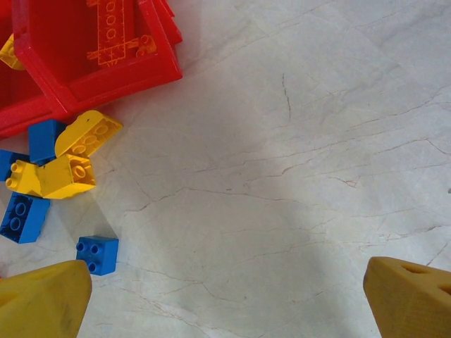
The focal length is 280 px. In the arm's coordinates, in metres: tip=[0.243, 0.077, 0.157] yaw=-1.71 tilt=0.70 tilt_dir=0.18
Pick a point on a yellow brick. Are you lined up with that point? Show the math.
Yellow brick: at (68, 176)
Going straight down, the gripper lands at: (270, 244)
Offset right in the picture ≈ -0.186 m
Offset up in the picture ≈ 0.063 m
Picture right, in the arm's axes = (cos(yaw), sin(yaw)) = (cos(-1.71), sin(-1.71)) = (-0.139, -0.990)
Picture up, in the arm's axes = (-sin(yaw), cos(yaw)) = (0.990, -0.139)
Move = offset right * picture right + offset up * picture up = -0.186 * (-0.139, -0.990) + 0.063 * (0.990, -0.139) = (0.088, 0.175) m
New position = tip + move = (0.243, 0.077) + (0.088, 0.175) = (0.331, 0.252) m
Distance to move = sqrt(0.088^2 + 0.175^2) = 0.196 m
Lined up (within 0.02 m)? 0.196 >= 0.02, so no
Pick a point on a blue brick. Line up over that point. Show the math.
Blue brick: at (97, 250)
Going straight down, the gripper lands at: (270, 244)
Offset right in the picture ≈ -0.156 m
Offset up in the picture ≈ -0.006 m
Picture right, in the arm's axes = (cos(yaw), sin(yaw)) = (cos(-1.71), sin(-1.71)) = (-0.139, -0.990)
Picture up, in the arm's axes = (-sin(yaw), cos(yaw)) = (0.990, -0.139)
Move = offset right * picture right + offset up * picture up = -0.156 * (-0.139, -0.990) + (-0.006) * (0.990, -0.139) = (0.016, 0.155) m
New position = tip + move = (0.243, 0.077) + (0.016, 0.155) = (0.259, 0.232) m
Distance to move = sqrt(0.016^2 + 0.155^2) = 0.156 m
Lined up to begin with (within 0.02 m)? 0.156 >= 0.02, so no
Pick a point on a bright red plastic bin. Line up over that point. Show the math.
Bright red plastic bin: at (55, 31)
Going straight down, the gripper lands at: (270, 244)
Offset right in the picture ≈ -0.187 m
Offset up in the picture ≈ 0.199 m
Picture right, in the arm's axes = (cos(yaw), sin(yaw)) = (cos(-1.71), sin(-1.71)) = (-0.139, -0.990)
Picture up, in the arm's axes = (-sin(yaw), cos(yaw)) = (0.990, -0.139)
Move = offset right * picture right + offset up * picture up = -0.187 * (-0.139, -0.990) + 0.199 * (0.990, -0.139) = (0.223, 0.157) m
New position = tip + move = (0.243, 0.077) + (0.223, 0.157) = (0.466, 0.234) m
Distance to move = sqrt(0.223^2 + 0.157^2) = 0.273 m
Lined up to begin with (within 0.02 m)? 0.273 >= 0.02, so no
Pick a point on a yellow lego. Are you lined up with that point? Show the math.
Yellow lego: at (93, 128)
Going straight down, the gripper lands at: (270, 244)
Offset right in the picture ≈ -0.161 m
Offset up in the picture ≈ 0.109 m
Picture right, in the arm's axes = (cos(yaw), sin(yaw)) = (cos(-1.71), sin(-1.71)) = (-0.139, -0.990)
Picture up, in the arm's axes = (-sin(yaw), cos(yaw)) = (0.990, -0.139)
Move = offset right * picture right + offset up * picture up = -0.161 * (-0.139, -0.990) + 0.109 * (0.990, -0.139) = (0.130, 0.144) m
New position = tip + move = (0.243, 0.077) + (0.130, 0.144) = (0.373, 0.221) m
Distance to move = sqrt(0.130^2 + 0.144^2) = 0.194 m
Lined up (within 0.02 m)? 0.194 >= 0.02, so no
